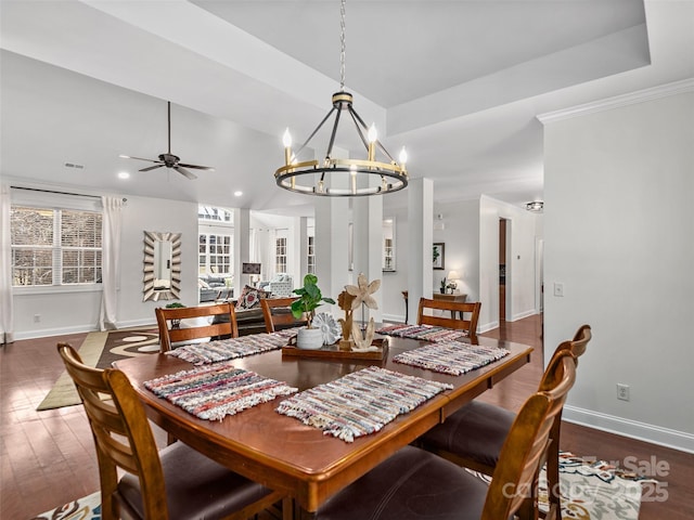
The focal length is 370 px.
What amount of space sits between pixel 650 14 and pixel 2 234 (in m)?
7.45

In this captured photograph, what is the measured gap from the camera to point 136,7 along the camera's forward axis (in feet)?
6.11

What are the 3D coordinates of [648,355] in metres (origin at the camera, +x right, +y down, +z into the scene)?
(2.11, 0.67, 2.59)

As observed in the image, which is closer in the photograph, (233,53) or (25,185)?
(233,53)

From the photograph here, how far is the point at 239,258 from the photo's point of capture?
28.1 feet

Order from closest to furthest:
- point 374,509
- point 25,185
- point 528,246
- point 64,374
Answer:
1. point 374,509
2. point 64,374
3. point 25,185
4. point 528,246

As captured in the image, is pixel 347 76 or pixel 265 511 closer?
pixel 265 511

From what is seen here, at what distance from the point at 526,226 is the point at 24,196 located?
933 centimetres

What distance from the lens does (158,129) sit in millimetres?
5215

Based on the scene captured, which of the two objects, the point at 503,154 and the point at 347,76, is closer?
the point at 347,76

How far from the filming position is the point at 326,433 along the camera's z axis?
38.1 inches

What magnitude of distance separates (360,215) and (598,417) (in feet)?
9.70

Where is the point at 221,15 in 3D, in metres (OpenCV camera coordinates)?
(-0.74, -1.44, 2.19)

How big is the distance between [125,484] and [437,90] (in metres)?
3.26

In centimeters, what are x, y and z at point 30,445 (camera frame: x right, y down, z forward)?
(-211, 124, 247)

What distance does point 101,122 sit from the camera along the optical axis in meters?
4.94

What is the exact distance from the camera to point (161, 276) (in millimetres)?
7238

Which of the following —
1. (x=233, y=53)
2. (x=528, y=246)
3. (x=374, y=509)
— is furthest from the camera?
(x=528, y=246)

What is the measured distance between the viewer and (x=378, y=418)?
1.03 meters

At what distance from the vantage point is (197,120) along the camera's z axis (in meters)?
5.21

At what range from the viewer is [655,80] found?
2422 millimetres

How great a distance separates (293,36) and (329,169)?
1302 mm

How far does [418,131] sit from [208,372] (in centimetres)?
280
